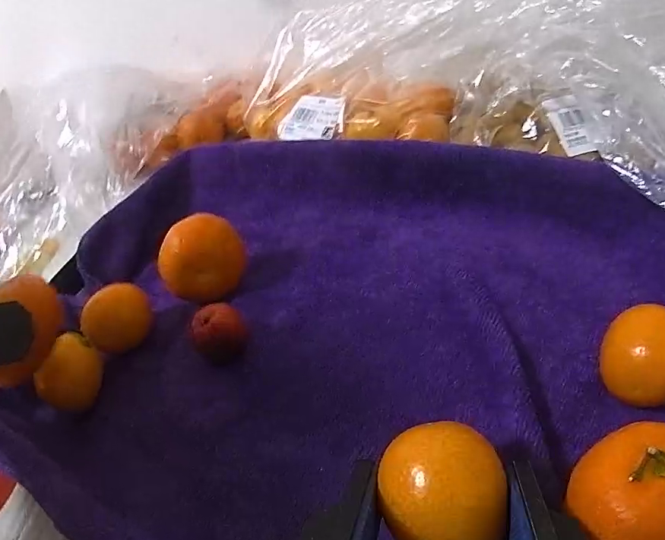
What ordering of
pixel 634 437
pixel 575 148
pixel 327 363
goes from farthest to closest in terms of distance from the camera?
pixel 575 148 → pixel 327 363 → pixel 634 437

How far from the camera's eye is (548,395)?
0.134 metres

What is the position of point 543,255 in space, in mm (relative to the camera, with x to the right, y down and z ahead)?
(89, -8, 187)

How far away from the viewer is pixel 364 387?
15.9cm

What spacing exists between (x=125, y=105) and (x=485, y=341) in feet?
1.122

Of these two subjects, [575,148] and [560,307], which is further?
[575,148]

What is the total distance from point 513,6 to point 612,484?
285mm

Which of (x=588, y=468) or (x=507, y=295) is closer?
(x=588, y=468)

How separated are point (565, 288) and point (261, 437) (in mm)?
129

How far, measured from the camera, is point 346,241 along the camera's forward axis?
0.754 ft

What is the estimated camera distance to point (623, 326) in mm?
122

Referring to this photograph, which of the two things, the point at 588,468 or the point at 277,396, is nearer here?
the point at 588,468

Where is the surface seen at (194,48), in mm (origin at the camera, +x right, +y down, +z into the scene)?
(-162, -247, 465)

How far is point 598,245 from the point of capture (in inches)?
6.99

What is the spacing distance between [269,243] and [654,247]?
183 millimetres

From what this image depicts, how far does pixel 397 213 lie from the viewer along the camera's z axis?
232 mm

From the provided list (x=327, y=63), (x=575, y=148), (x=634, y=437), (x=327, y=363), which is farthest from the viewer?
(x=327, y=63)

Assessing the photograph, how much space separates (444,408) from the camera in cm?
14.3

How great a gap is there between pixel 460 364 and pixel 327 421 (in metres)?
0.050

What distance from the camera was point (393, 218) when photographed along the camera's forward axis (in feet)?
0.762

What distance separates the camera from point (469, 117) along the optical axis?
263 mm

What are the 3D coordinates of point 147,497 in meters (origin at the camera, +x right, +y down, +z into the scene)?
(-0.071, 0.076, 0.146)

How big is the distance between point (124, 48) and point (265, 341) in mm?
507
